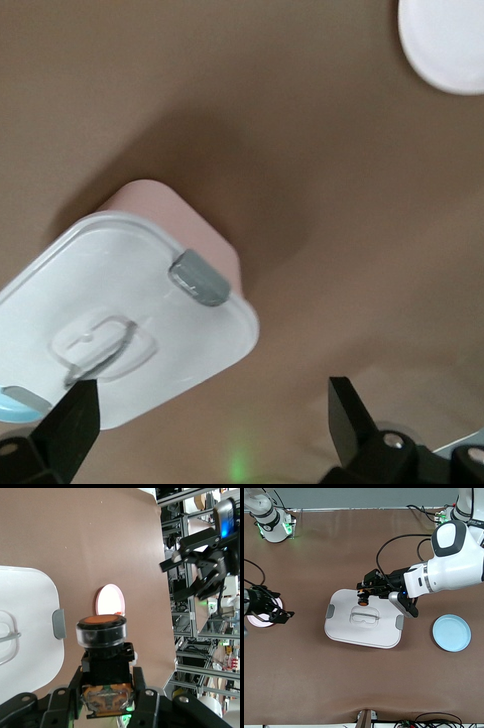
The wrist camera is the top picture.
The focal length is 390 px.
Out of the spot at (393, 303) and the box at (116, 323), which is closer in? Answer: The box at (116, 323) is nearer.
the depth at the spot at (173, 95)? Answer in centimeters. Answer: I'd say 43.4 centimeters.
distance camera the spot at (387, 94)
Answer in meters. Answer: Its depth is about 0.428 meters.
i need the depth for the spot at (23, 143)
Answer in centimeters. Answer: 46.8 centimeters or so.
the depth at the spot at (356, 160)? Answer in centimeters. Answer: About 47.2 centimeters.
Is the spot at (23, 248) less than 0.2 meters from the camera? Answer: no
